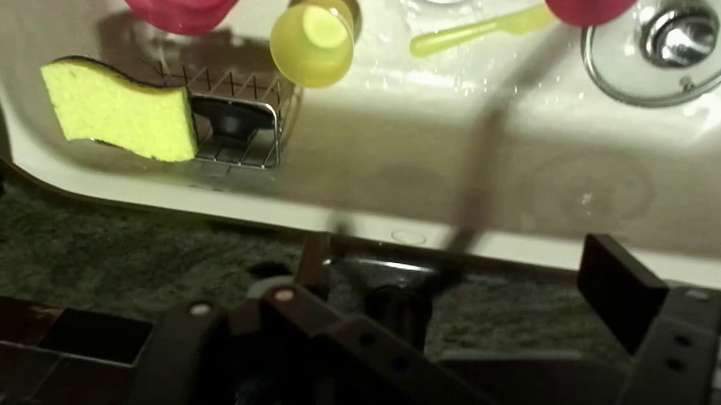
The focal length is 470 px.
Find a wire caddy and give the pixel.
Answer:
[234, 134]

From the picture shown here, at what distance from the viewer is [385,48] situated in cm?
49.5

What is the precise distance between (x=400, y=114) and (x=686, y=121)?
29.6 centimetres

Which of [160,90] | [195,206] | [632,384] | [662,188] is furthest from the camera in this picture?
[662,188]

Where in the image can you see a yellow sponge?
(120, 111)

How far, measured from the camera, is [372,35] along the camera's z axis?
1.603 ft

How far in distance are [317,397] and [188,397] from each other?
0.03m

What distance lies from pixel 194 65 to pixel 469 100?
12.10 inches

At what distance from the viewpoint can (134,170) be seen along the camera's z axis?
42.3 cm

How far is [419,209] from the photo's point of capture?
0.42m

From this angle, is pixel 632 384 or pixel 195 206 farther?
pixel 195 206

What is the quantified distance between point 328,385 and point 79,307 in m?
0.50

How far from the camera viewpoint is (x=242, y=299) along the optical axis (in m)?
0.45

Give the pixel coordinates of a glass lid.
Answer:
(629, 76)

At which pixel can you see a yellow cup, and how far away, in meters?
(313, 41), 0.494 meters

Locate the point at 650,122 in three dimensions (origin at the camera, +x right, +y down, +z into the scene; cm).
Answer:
(30.5, -8.4, 48.9)

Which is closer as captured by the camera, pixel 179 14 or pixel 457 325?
pixel 457 325

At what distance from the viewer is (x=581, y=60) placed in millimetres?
466

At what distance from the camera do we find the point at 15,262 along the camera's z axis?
0.47m

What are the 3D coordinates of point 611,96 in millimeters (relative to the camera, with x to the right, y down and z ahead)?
(256, -109, 476)

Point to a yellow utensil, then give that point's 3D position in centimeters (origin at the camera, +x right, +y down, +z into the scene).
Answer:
(484, 32), at (12.4, -17.1, 46.8)

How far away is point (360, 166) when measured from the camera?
0.46 m
